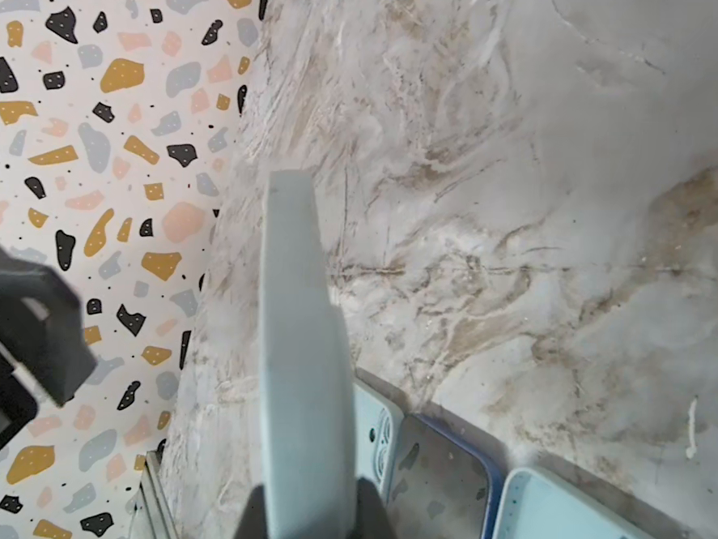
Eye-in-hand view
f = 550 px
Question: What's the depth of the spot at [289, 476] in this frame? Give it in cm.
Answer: Somewhere near 7.4 centimeters.

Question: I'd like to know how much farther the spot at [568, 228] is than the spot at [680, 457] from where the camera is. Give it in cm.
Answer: Around 4.9 centimeters, I think.

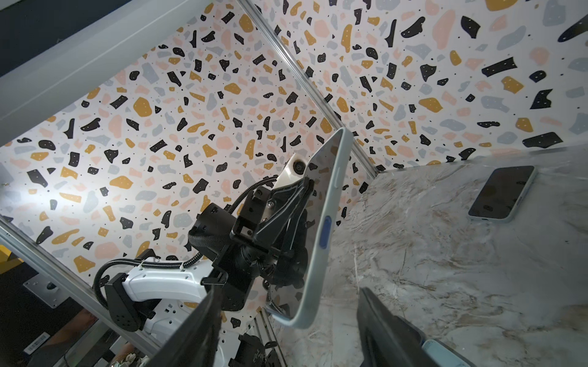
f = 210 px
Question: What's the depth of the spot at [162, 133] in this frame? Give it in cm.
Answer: Somewhere near 73.9 centimeters.

